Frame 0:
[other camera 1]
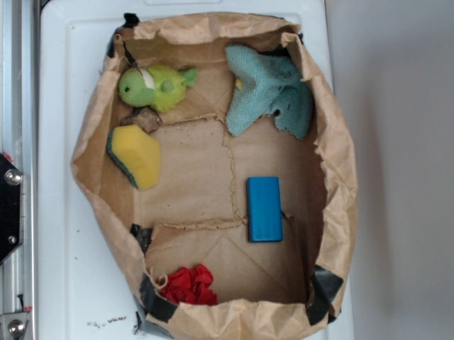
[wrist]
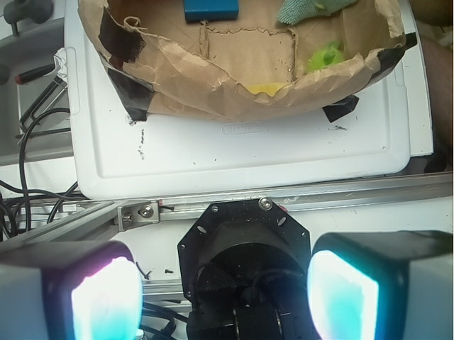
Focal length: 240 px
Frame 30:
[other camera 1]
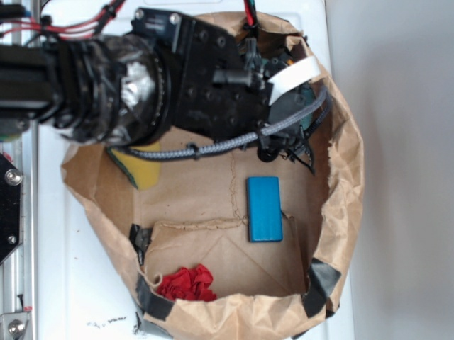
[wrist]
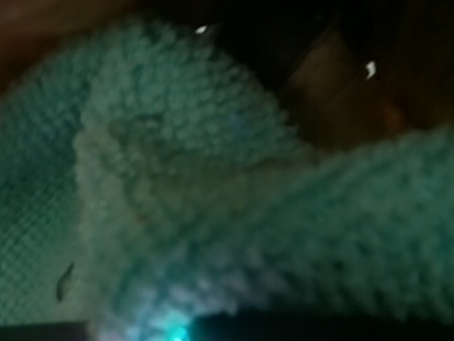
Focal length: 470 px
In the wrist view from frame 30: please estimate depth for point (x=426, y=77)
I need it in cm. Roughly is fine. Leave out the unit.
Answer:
7
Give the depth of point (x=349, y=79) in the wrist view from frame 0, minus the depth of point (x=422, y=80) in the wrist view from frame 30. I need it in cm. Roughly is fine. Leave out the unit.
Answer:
9
